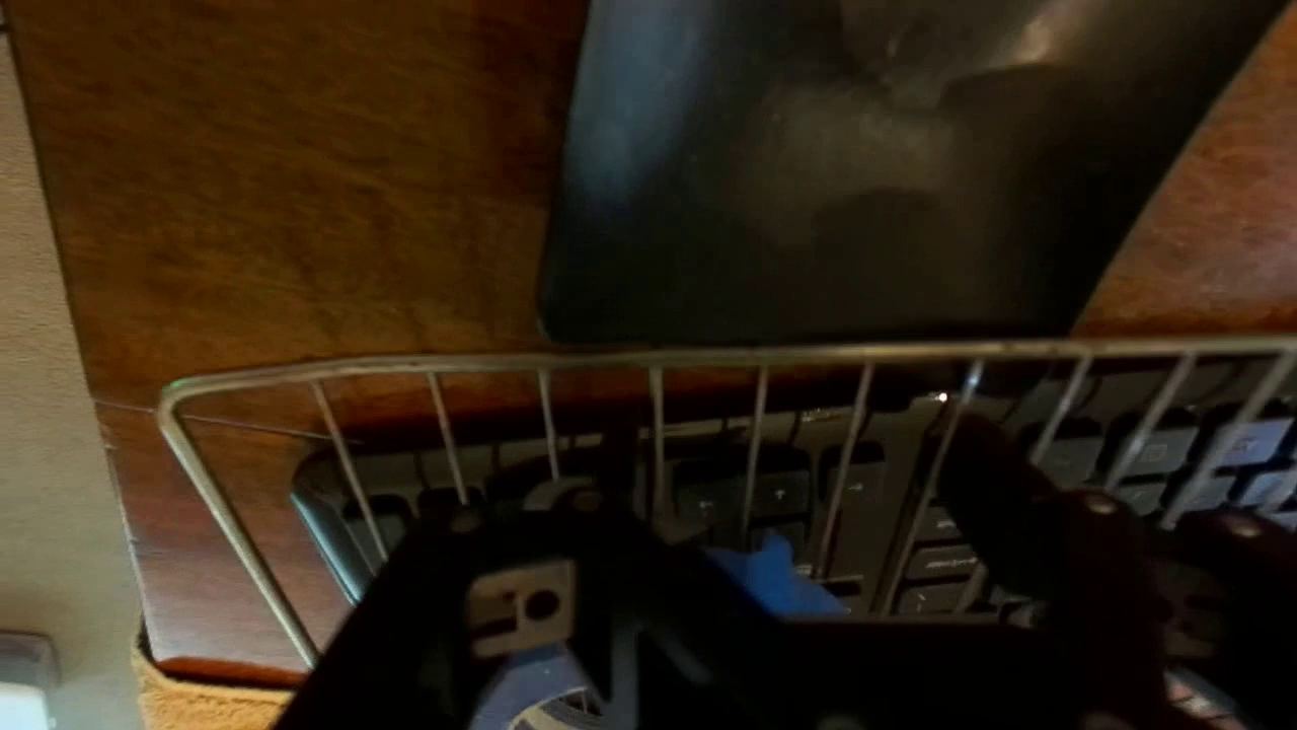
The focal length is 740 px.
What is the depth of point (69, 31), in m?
0.117
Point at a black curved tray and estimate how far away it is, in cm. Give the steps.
Location: (860, 222)
Opposite edges: (561, 173), (1166, 173)
Apparent span = 1166 - 561 = 605 px
Real span ≈ 9.3 cm
Distance = focal length * real span / apparent span = 740 * 9.3 / 605 = 11.4 cm
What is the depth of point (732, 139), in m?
0.106
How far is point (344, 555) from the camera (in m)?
0.199
